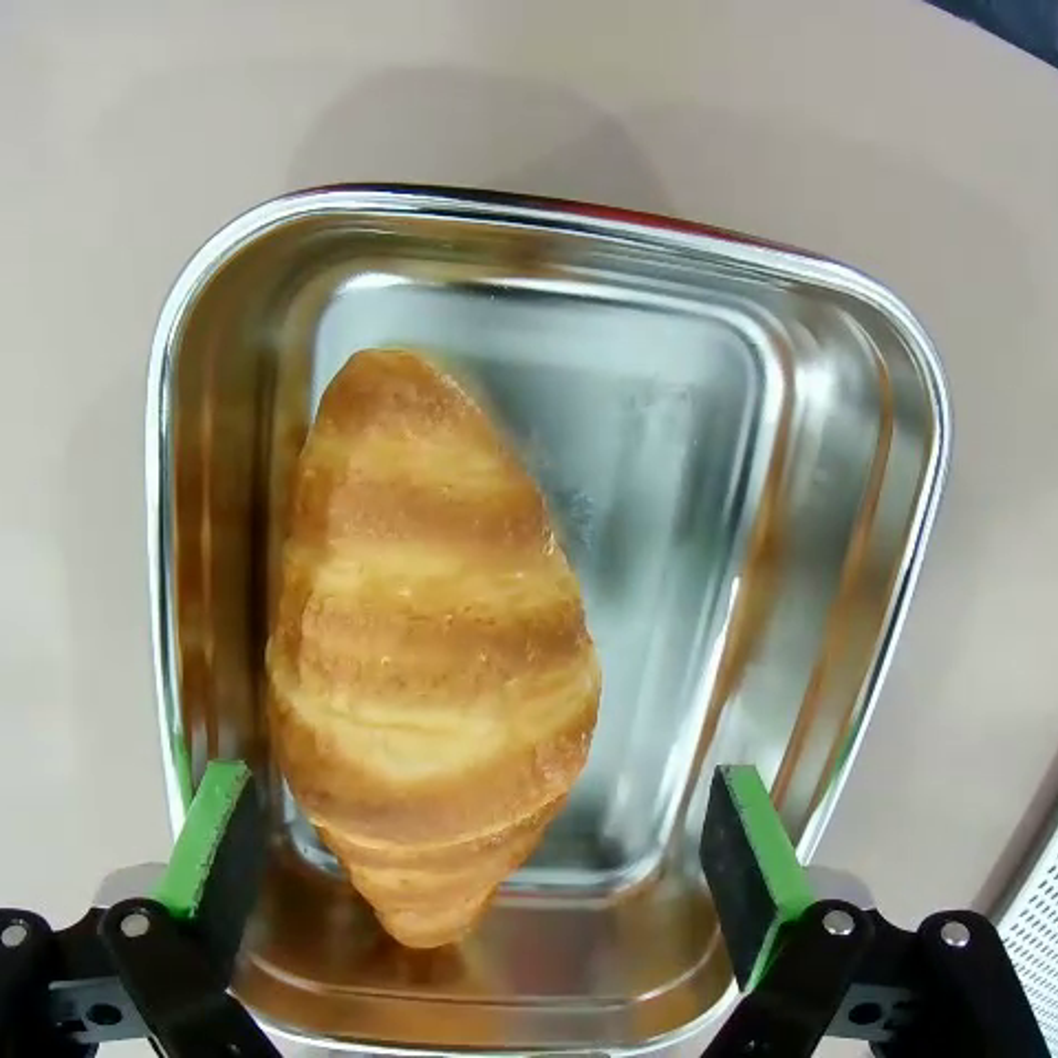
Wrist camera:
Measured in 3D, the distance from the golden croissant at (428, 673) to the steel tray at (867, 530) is 8.3 cm.
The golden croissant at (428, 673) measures 6.3 cm across.
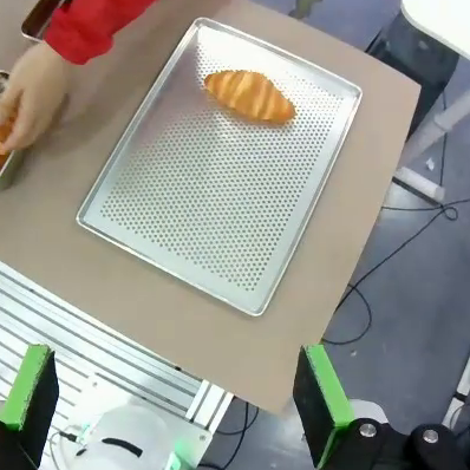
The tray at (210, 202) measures 31.1 cm across.
